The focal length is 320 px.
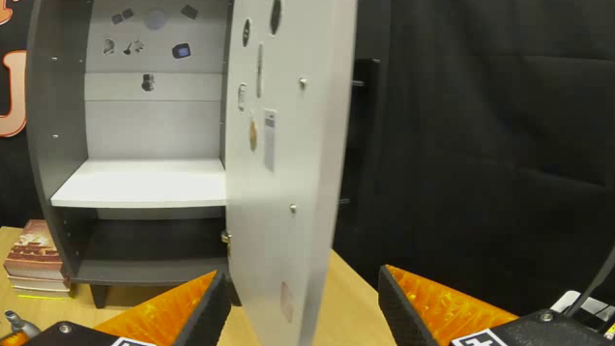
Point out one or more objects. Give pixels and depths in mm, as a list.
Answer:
- door [296,97]: 221 mm

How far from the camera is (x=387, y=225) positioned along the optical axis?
1.395 m

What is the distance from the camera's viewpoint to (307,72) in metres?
0.199

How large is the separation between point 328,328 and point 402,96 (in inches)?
41.63

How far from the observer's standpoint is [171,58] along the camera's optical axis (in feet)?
2.307

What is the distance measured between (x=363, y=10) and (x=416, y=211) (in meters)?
0.991

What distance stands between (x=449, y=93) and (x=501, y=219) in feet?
1.868

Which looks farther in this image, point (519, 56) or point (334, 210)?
point (519, 56)

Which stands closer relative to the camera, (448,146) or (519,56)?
(519,56)

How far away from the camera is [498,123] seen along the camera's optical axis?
0.904 m

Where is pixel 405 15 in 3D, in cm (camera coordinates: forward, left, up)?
(116.3, -45.0, 77.7)

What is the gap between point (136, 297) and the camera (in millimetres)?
654

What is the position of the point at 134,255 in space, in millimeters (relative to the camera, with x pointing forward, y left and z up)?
(682, 433, -255)

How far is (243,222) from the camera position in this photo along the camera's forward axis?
1.456ft

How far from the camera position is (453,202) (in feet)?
3.594

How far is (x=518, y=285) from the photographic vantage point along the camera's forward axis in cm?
84.5

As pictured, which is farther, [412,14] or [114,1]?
[412,14]

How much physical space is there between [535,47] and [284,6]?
948 mm
